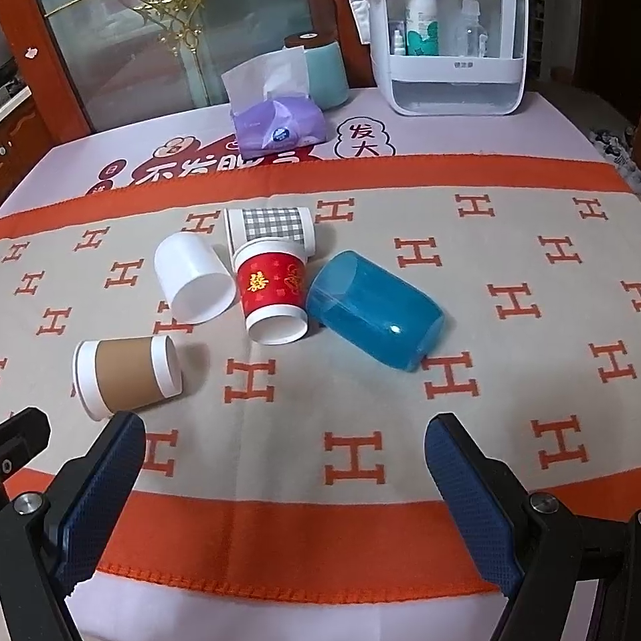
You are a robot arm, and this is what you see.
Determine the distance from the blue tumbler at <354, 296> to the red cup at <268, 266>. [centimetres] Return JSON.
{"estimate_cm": 8.4}
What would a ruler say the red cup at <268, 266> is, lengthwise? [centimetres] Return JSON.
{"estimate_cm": 10.1}
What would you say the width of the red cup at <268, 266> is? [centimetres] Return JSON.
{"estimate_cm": 6.0}
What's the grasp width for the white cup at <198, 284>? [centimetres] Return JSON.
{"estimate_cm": 6.7}
